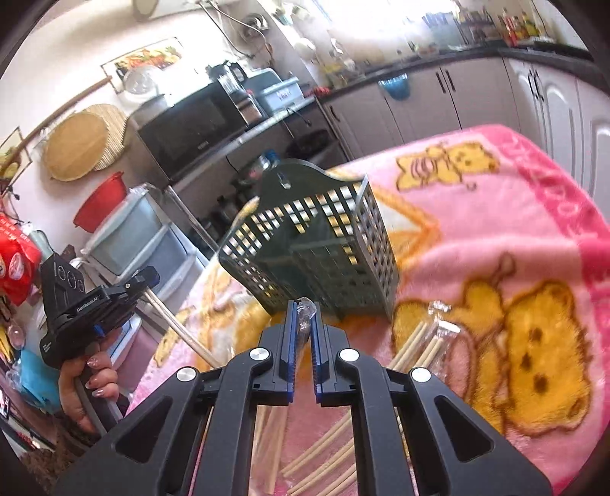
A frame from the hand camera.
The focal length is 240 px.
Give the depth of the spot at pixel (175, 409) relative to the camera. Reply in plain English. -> Along the camera's viewing axis, the spot at pixel (175, 409) is 0.048 metres out.
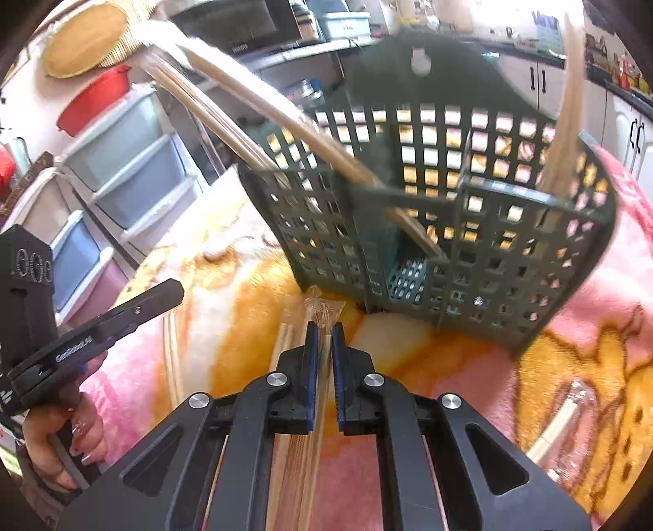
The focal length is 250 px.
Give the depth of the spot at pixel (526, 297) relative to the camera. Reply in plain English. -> Along the camera's viewing axis, the spot at pixel (526, 297) is 0.087 metres out.
